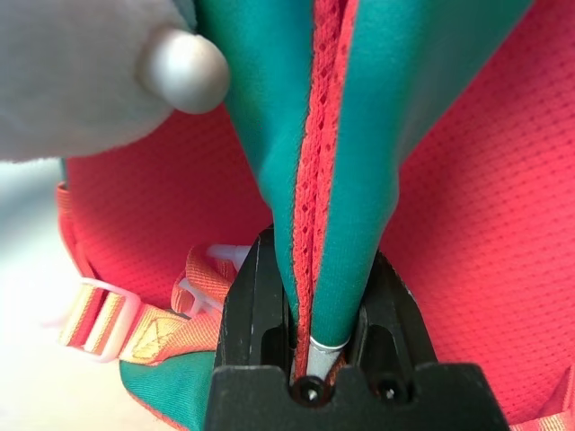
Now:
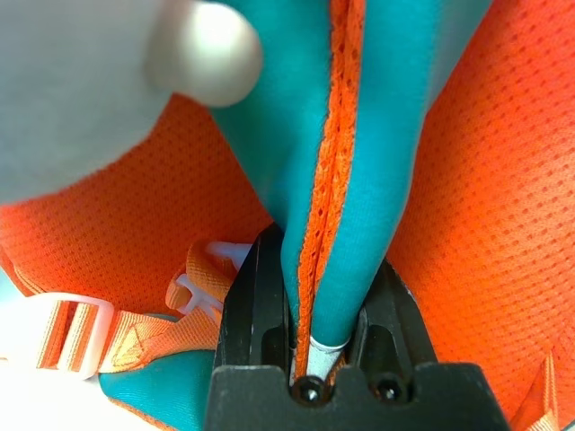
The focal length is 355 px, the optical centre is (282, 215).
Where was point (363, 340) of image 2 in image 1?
on the gripper
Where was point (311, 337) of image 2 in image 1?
moved
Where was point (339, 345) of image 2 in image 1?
moved
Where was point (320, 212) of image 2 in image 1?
moved
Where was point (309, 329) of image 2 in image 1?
moved
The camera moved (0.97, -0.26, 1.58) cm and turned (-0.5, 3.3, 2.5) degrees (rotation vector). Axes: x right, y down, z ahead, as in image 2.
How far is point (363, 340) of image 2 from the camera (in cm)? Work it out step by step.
In image 1: it moves with the camera, so can't triangulate
Depth ≈ 8.3 cm
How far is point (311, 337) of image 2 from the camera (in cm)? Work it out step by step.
In image 1: it moved, so can't triangulate
Depth ≈ 8.9 cm
